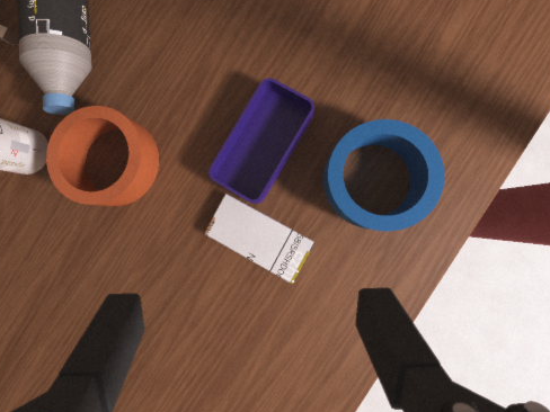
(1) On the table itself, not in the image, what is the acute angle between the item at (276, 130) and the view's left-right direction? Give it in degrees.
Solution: 59
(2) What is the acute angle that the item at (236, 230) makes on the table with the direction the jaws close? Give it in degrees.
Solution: 30
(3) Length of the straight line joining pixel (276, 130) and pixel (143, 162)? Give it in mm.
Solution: 145
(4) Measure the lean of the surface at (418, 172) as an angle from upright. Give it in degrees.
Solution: 0
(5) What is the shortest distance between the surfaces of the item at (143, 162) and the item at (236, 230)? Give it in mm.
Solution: 82
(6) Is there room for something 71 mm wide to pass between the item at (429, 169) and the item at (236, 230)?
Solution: no
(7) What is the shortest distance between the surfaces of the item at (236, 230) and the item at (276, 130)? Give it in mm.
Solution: 4
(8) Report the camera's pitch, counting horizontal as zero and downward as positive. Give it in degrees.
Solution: 87
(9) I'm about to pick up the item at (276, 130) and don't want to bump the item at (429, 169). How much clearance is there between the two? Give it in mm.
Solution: 37
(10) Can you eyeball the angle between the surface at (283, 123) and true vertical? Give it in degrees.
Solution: 90
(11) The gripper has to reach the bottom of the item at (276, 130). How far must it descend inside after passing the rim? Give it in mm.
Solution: 28
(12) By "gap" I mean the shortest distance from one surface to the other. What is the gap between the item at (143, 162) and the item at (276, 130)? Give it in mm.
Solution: 66
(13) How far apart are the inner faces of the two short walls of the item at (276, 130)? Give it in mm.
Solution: 115
